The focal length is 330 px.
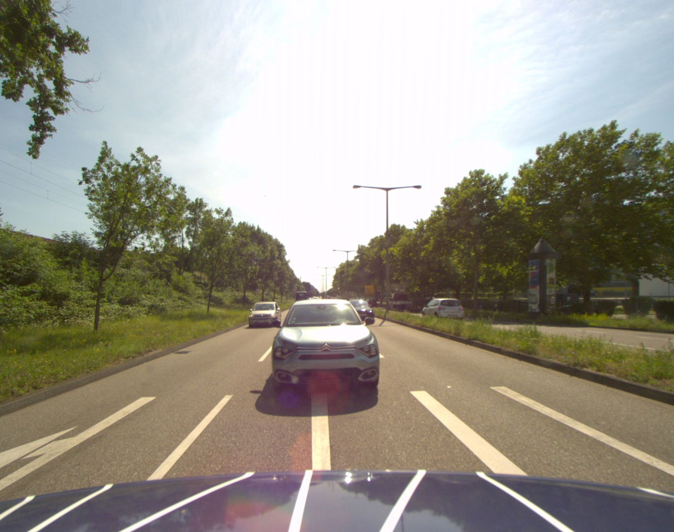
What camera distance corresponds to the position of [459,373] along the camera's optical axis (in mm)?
7084

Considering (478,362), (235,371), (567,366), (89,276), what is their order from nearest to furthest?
1. (567,366)
2. (235,371)
3. (478,362)
4. (89,276)

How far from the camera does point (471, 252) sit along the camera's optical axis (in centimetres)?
3147

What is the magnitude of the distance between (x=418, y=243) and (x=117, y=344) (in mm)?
40242

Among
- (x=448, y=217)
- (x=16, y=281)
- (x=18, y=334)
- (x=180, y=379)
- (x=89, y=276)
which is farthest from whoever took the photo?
(x=448, y=217)

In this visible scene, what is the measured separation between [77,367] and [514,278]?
39193 millimetres

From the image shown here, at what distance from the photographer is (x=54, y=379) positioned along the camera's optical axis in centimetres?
573

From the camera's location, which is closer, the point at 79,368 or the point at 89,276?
the point at 79,368

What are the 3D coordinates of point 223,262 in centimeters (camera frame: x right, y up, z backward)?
(-978, 21, -2796)

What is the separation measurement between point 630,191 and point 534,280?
1009 centimetres

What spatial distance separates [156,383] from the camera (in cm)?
651

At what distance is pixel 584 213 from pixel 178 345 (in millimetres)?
33059

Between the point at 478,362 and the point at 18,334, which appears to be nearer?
the point at 478,362

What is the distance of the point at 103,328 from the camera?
14.3 m

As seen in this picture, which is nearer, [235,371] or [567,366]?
[567,366]

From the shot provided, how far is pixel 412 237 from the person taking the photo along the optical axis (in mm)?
46842

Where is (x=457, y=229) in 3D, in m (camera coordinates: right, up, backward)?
(9.86, 2.90, -29.22)

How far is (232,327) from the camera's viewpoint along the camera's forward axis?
17.8 metres

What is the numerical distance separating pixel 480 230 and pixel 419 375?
24089mm

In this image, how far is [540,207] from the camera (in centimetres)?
3539

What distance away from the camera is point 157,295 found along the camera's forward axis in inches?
930

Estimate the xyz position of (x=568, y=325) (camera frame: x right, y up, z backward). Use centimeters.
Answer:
(1282, -342, -1949)

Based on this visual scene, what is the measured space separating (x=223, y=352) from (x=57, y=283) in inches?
421
